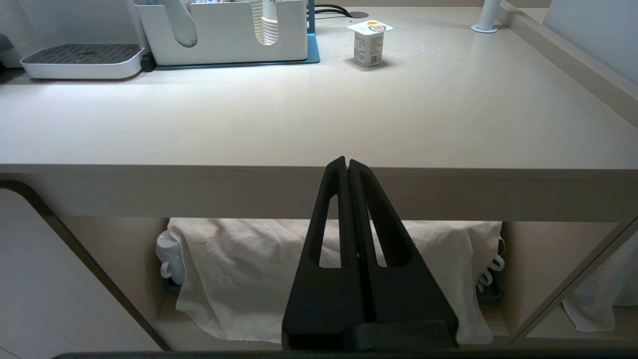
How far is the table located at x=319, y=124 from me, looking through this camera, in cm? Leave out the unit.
44.3
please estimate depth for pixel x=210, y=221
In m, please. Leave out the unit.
0.717
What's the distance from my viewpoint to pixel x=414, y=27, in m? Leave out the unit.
0.745
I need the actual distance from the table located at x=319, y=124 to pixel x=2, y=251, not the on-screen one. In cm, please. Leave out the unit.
52.8
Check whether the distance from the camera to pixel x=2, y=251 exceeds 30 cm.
yep
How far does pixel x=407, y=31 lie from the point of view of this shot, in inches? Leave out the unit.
28.7
